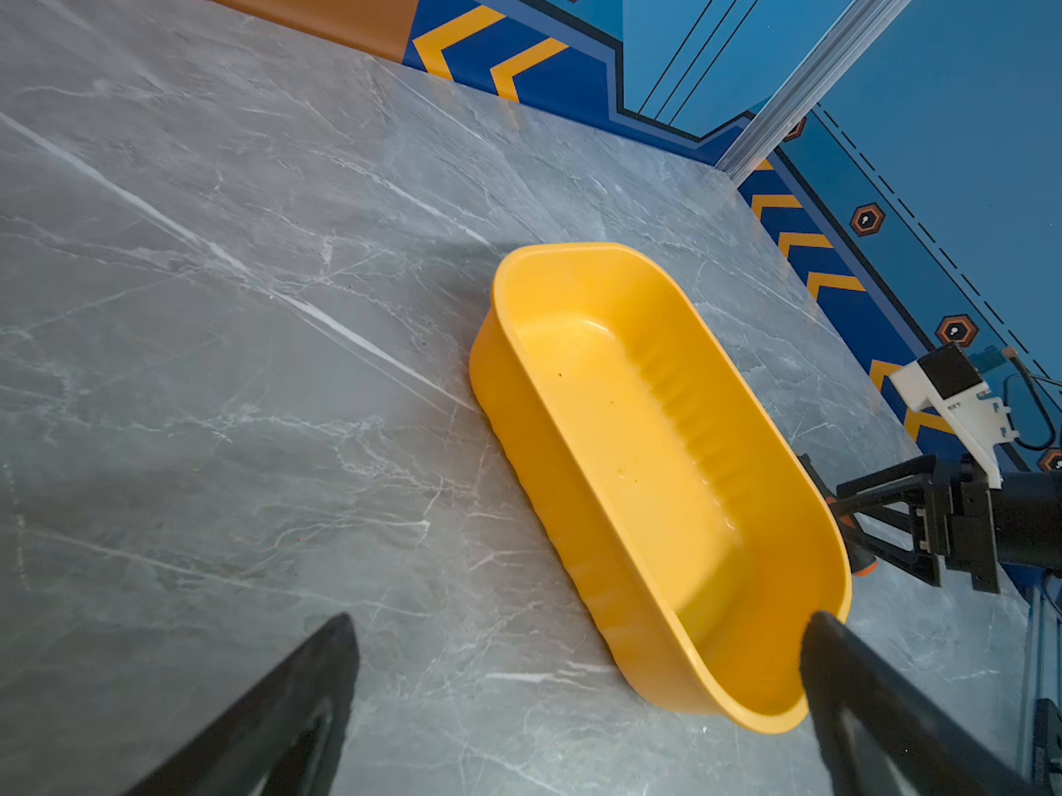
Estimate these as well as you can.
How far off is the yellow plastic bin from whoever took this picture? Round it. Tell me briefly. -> About 30 cm.
